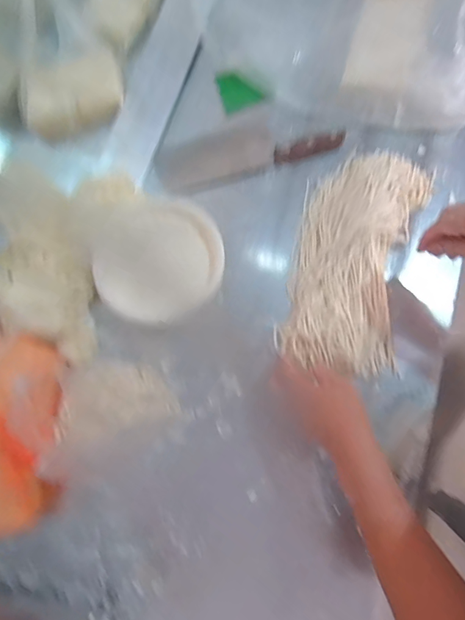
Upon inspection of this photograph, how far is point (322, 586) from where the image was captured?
56.0 centimetres

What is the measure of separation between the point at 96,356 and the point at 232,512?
0.305 meters

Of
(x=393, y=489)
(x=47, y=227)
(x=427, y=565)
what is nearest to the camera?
(x=427, y=565)

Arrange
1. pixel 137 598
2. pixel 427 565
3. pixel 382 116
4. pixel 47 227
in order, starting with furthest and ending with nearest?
pixel 382 116 > pixel 47 227 > pixel 137 598 > pixel 427 565

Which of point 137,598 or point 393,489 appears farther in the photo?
point 137,598

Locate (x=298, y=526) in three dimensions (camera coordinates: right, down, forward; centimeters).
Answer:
(9.2, 30.3, 57.8)

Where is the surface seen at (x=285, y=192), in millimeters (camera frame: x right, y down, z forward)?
(90, -198, 696)

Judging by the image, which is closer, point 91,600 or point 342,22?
point 91,600

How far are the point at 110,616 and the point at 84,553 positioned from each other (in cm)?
8.7

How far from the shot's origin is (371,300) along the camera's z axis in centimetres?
61.6

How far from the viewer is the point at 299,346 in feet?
1.931

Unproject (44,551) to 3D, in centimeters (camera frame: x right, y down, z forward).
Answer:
(-27.0, 34.7, 59.4)

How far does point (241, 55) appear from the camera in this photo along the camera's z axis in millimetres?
719

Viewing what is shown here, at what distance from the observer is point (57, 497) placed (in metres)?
0.573

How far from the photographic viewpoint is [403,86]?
67.1 cm

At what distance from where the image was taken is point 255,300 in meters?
0.649

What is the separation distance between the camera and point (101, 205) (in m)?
0.644

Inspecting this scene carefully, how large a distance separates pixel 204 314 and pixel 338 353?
0.674ft

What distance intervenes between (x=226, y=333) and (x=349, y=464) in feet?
0.865

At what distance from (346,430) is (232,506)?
0.226 metres

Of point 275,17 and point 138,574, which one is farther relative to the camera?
point 275,17

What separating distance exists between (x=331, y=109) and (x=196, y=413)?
22.06 inches

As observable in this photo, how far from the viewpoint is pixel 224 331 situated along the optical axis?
63.0cm
